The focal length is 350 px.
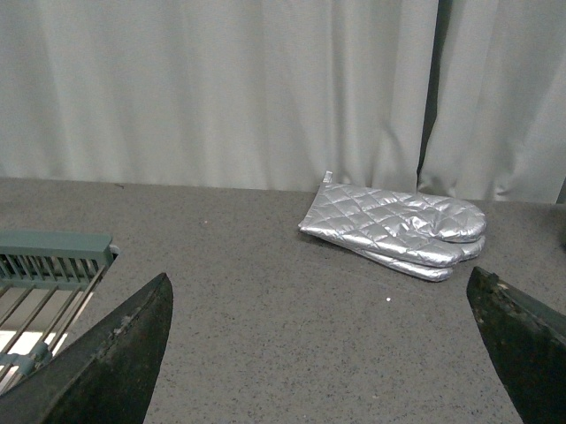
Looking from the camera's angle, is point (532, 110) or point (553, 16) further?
point (532, 110)

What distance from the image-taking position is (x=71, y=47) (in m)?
0.545

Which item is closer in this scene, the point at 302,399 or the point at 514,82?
the point at 302,399

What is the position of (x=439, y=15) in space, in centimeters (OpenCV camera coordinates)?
(22.4, -29.0, 50.2)

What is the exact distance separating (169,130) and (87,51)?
0.544 ft

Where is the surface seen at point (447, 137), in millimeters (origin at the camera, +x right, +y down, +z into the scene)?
(272, -132, 581)

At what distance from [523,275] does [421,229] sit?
6.03 inches

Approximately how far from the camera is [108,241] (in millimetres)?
491

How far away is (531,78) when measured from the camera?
0.545 meters

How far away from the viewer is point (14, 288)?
51.0 cm

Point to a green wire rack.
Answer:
(44,283)

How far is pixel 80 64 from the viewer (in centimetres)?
55.9

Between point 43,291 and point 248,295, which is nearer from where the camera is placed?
point 248,295

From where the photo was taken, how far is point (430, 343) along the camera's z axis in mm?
391

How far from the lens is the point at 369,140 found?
603 mm

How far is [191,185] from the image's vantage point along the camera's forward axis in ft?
2.189

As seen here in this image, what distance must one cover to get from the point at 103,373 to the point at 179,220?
0.524 meters

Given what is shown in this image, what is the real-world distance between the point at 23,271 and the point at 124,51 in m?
0.365
